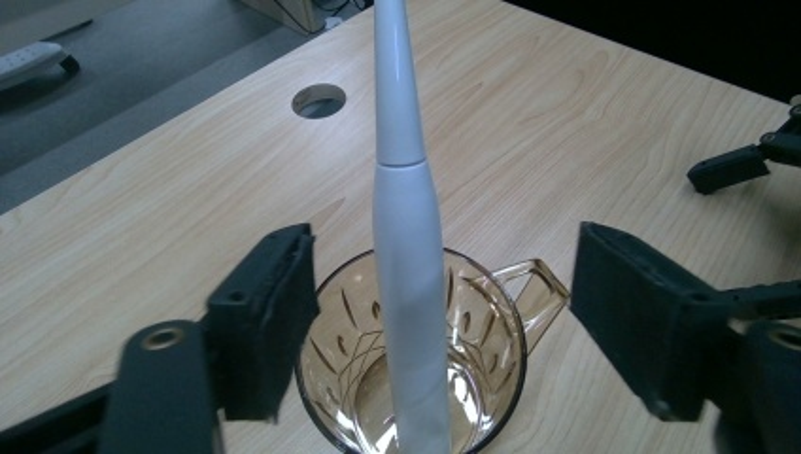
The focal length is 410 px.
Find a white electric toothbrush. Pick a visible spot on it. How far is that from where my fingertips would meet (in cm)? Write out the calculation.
Where the fingertips would meet: pixel (437, 250), depth ≈ 11.2 cm
White electric toothbrush: pixel (405, 246), depth ≈ 13.1 cm
Forward = object depth − fingertip depth = 13.1 − 11.2 = 1.9 cm
Right of the fingertips ≈ -0.9 cm
Down from the fingertips ≈ 0.0 cm
Distance = √(forward² + right² + down²) = √(1.9² + (-0.9)² + 0.0²) = 2.1 cm
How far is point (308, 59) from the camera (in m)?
0.409
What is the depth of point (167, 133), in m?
0.354
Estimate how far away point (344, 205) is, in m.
0.299
